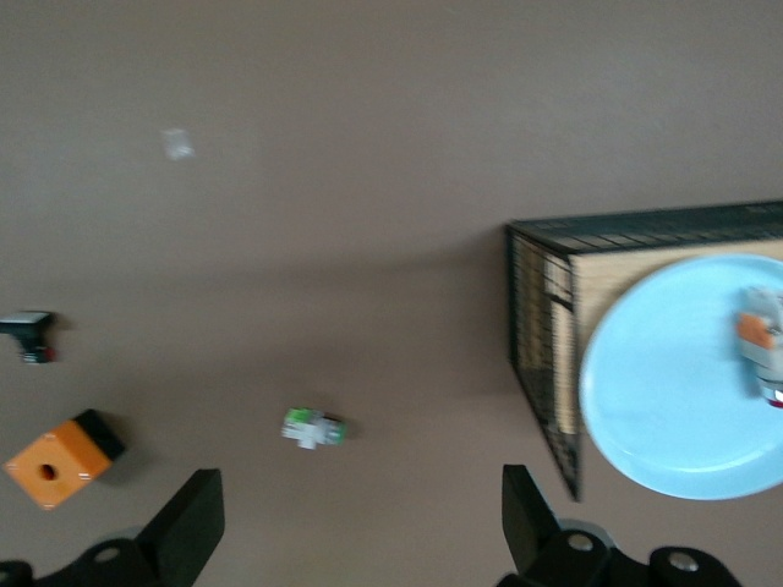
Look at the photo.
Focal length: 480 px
Q: how far are the fingertips from the plate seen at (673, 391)?
A: 27.7 cm
Q: how far are the fingertips from the green cap?
A: 38.2 cm
